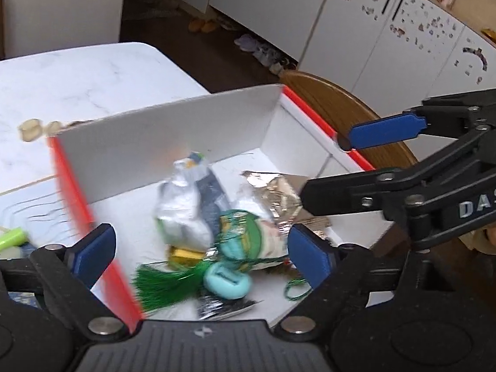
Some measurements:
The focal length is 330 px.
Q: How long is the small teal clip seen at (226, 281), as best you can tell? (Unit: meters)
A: Around 0.039 meters long.
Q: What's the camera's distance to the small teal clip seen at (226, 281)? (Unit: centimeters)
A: Roughly 25.6 centimeters from the viewpoint.
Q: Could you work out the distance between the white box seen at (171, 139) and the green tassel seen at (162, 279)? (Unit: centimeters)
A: I get 14.5 centimeters.
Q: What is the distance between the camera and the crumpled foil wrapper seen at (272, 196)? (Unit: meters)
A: Looks like 0.351 meters.
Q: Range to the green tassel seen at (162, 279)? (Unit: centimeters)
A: Its depth is about 28.8 centimeters.
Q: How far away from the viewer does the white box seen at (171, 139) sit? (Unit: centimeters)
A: Around 34.9 centimeters.
